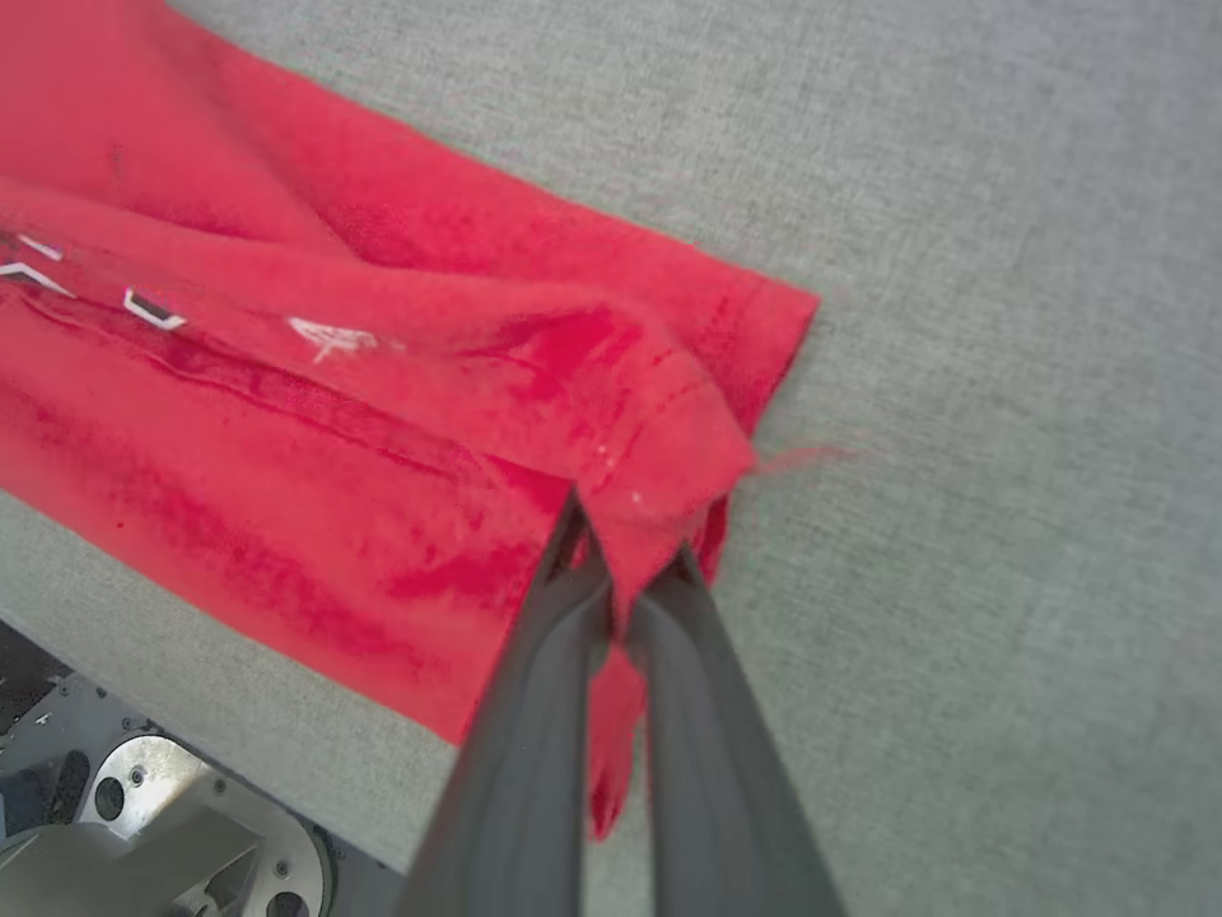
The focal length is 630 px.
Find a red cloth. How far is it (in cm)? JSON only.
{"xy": [372, 345], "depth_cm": 14.1}
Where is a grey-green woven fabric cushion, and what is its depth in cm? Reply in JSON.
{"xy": [1073, 603], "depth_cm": 12.7}
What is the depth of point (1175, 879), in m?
0.121
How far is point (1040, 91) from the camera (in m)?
0.135
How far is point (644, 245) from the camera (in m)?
0.141
